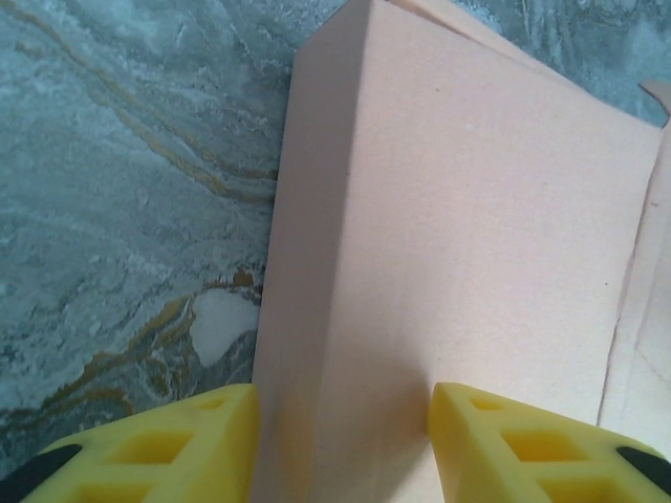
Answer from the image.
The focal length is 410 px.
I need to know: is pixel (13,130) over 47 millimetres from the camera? Yes
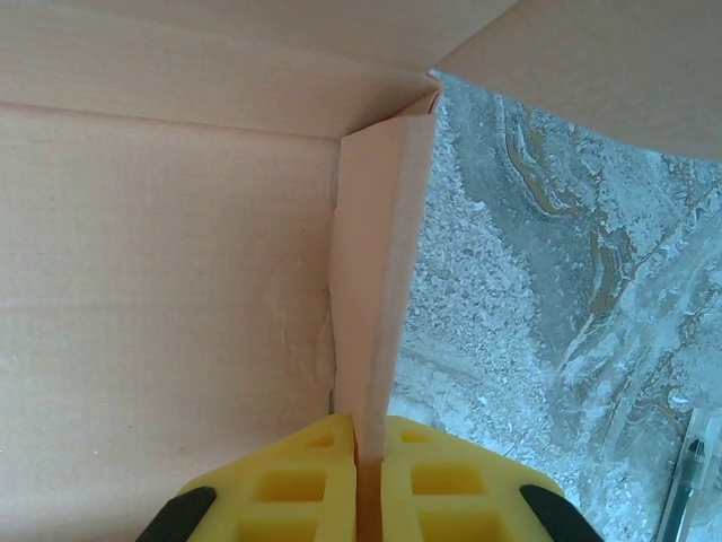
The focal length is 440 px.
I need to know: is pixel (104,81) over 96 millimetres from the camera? No
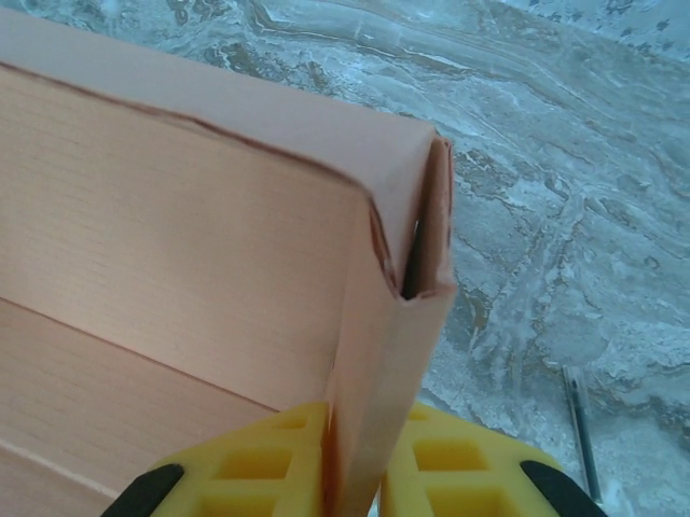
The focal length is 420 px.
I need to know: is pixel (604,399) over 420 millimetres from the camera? No
